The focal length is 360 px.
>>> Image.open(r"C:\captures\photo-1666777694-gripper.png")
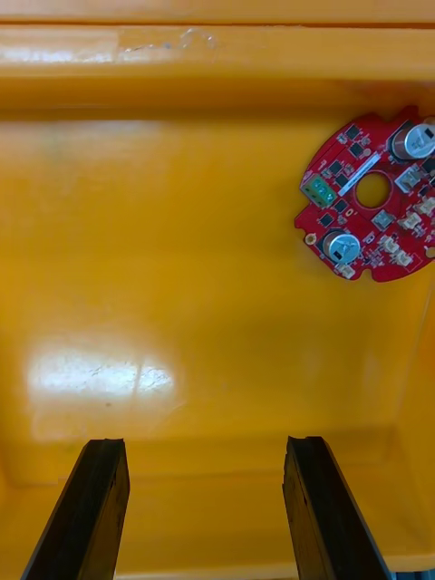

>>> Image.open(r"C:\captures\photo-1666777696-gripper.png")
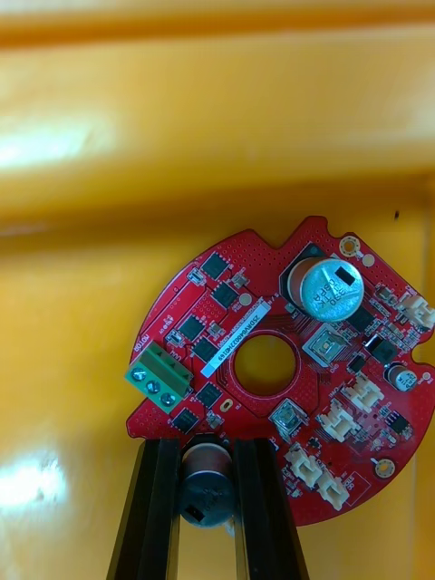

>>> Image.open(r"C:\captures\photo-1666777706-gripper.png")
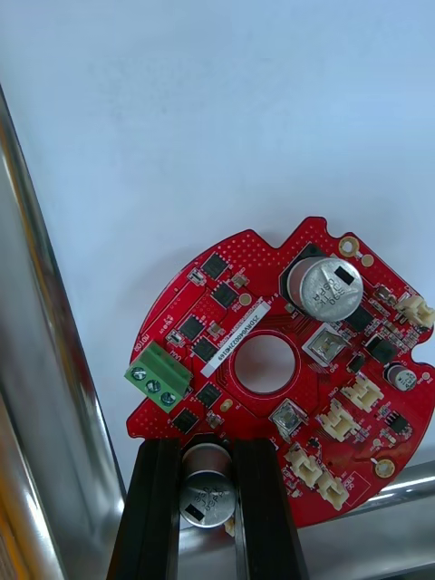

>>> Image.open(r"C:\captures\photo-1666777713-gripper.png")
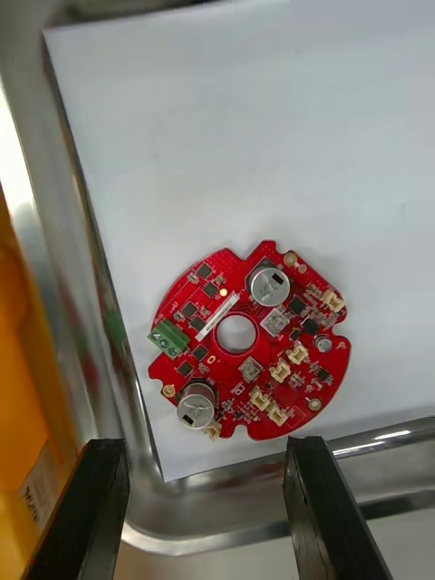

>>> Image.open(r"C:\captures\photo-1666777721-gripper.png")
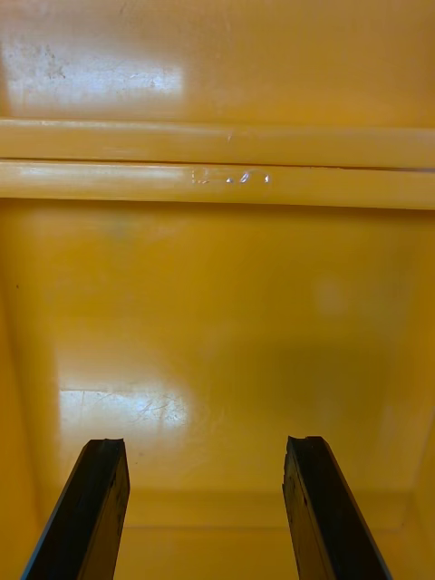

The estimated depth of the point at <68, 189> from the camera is 0.15 m.
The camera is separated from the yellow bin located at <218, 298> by 0.23 m.
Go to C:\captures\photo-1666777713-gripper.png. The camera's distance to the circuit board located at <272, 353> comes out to 0.17 m.
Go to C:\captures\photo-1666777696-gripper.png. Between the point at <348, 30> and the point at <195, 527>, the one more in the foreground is the point at <348, 30>.
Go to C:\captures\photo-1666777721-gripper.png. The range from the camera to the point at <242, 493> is 0.28 m.
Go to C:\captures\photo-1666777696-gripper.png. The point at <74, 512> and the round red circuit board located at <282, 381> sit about 0.08 m from each other.
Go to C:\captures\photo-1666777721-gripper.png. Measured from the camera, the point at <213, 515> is 0.28 m away.
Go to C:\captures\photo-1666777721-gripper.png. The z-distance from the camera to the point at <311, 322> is 0.23 m.
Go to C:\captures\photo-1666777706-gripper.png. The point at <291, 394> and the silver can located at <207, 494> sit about 0.04 m from each other.
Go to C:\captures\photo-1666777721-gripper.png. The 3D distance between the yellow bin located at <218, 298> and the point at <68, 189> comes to 0.11 m.
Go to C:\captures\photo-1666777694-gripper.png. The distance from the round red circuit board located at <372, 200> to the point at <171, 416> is 0.19 m.
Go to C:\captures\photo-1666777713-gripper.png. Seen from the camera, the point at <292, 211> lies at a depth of 0.16 m.
